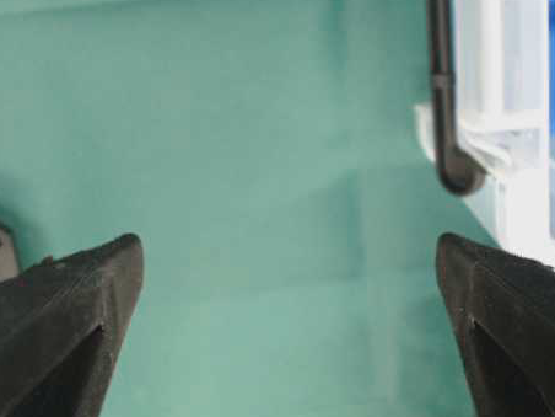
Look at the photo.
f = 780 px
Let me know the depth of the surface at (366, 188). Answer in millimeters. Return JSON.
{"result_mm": 415}
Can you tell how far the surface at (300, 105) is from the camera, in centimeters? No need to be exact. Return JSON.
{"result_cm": 40}
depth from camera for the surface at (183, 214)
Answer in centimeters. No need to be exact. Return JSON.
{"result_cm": 41}
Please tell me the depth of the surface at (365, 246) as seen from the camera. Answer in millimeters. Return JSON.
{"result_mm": 425}
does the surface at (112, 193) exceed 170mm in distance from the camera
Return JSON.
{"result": true}
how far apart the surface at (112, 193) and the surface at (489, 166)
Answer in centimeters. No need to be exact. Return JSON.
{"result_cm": 21}
